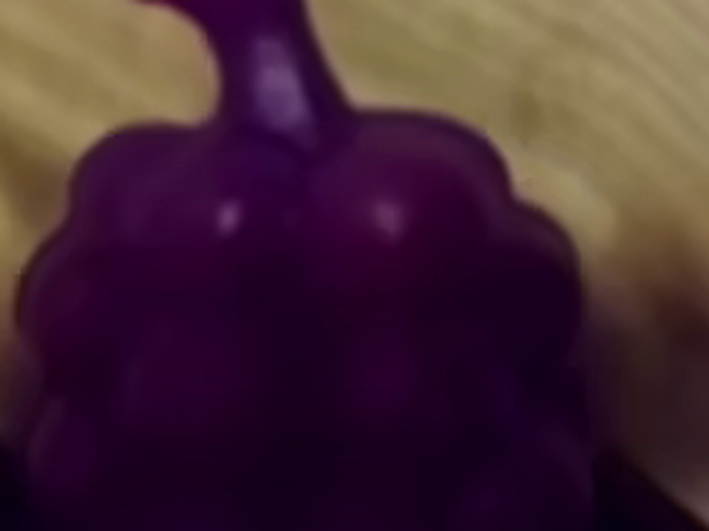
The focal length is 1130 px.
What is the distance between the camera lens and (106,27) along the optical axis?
21.2 centimetres

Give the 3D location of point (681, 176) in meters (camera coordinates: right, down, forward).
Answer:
(0.060, -0.016, 0.202)

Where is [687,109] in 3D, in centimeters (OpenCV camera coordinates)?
(6.1, -2.8, 20.0)

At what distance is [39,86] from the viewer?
0.705 feet

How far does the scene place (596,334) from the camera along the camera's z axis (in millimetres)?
207

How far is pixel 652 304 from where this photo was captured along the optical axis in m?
0.205

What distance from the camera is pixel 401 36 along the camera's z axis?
20.6 cm

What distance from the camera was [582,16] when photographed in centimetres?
20.1

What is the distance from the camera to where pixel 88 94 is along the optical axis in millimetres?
214

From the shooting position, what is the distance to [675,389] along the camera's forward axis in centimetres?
20.6

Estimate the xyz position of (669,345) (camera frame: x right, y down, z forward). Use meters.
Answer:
(0.059, 0.015, 0.206)

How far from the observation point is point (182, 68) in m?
0.211
